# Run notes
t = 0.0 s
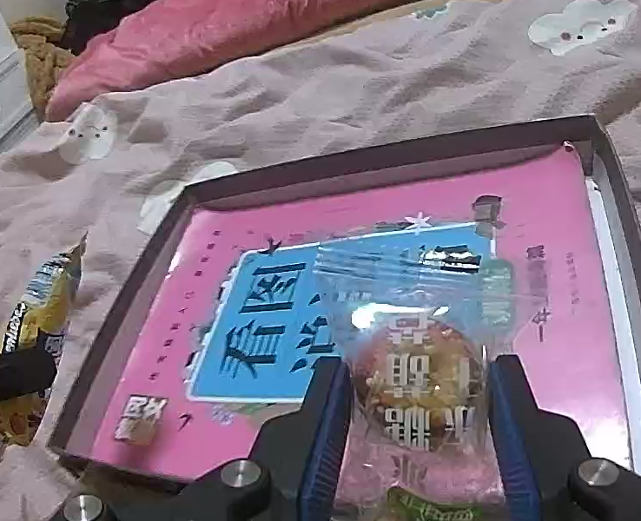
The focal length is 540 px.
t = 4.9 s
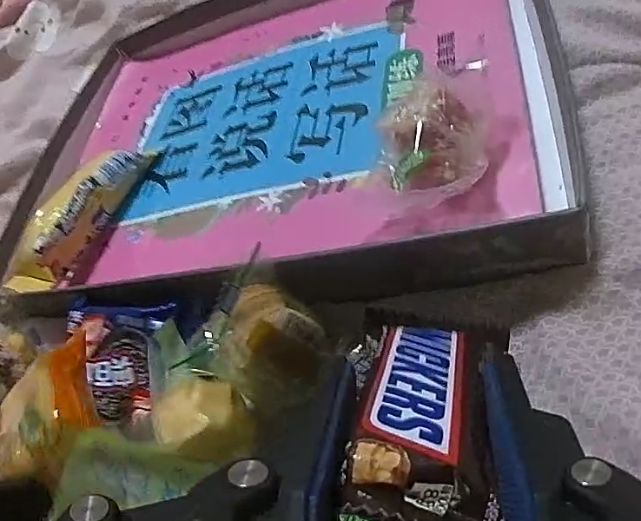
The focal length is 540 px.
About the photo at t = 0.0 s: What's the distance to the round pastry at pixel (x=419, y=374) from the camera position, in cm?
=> About 10.7 cm.
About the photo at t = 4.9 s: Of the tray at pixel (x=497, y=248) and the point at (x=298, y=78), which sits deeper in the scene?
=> The point at (x=298, y=78).
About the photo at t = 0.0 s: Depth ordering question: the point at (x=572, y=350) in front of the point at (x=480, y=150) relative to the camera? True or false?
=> True.
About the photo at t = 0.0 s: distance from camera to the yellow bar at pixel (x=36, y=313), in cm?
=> About 21.4 cm.
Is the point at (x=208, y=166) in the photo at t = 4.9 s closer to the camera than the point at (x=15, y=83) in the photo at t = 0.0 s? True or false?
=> True.
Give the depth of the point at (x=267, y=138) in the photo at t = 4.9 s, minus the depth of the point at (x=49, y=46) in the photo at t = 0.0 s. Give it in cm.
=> -130.2 cm.
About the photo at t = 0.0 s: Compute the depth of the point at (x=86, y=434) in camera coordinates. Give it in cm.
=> About 28.6 cm.
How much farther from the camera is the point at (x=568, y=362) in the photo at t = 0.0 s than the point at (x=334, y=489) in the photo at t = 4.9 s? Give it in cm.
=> 12.4 cm.
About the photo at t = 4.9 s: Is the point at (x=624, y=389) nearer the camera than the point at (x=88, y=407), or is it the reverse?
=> The point at (x=624, y=389).
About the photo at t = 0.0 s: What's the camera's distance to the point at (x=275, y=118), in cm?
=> About 45.4 cm.
